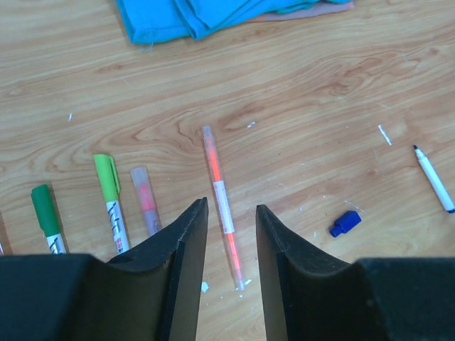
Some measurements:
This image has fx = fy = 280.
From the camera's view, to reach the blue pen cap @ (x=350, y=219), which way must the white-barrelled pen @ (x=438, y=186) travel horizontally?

Left

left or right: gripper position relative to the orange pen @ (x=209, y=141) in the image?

Right

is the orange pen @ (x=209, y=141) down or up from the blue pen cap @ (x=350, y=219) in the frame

Up

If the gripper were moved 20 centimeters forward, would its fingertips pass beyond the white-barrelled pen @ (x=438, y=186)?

Yes

